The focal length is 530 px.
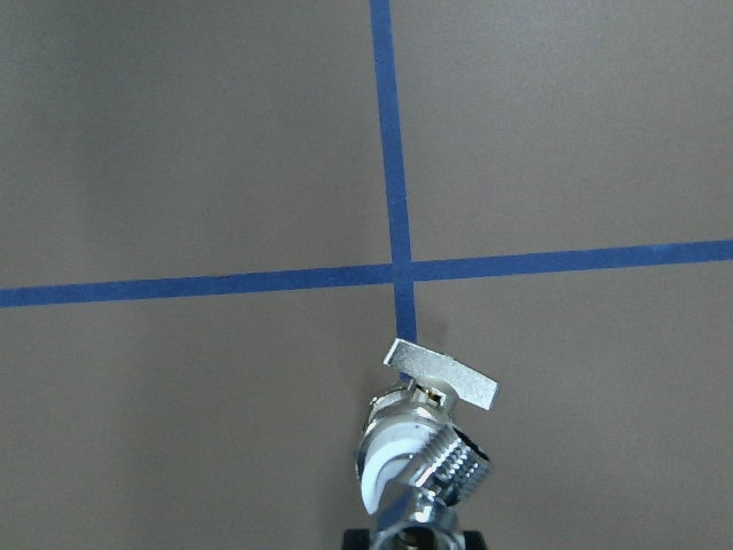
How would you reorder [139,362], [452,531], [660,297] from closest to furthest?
[452,531] < [660,297] < [139,362]

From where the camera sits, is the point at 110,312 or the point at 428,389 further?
the point at 110,312

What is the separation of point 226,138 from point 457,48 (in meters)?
0.126

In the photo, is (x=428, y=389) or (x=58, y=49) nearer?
(x=428, y=389)

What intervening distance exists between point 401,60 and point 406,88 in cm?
1.5

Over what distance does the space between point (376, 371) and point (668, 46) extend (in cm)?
21.5

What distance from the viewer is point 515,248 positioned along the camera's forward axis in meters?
0.264

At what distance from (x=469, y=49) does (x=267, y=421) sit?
0.705ft

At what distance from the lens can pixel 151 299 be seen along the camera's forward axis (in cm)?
27.9

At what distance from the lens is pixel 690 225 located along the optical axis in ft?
0.845

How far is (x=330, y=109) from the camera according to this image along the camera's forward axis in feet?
0.883

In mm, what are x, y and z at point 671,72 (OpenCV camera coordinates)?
(148, -98, 256)

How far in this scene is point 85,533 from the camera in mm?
284

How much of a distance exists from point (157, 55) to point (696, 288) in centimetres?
29.7

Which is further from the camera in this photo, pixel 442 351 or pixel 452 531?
pixel 442 351

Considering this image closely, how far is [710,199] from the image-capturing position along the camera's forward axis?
0.256 metres

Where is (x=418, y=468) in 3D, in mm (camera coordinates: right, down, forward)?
(16, 60, 162)

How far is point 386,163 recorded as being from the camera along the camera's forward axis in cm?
26.8

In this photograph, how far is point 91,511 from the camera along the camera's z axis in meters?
0.284

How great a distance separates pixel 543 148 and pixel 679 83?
72 mm

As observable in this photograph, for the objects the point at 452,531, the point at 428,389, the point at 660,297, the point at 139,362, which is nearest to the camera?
the point at 452,531

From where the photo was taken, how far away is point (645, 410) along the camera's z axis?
26.1 centimetres

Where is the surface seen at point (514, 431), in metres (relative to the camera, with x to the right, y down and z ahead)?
(0.075, 0.080, 0.266)
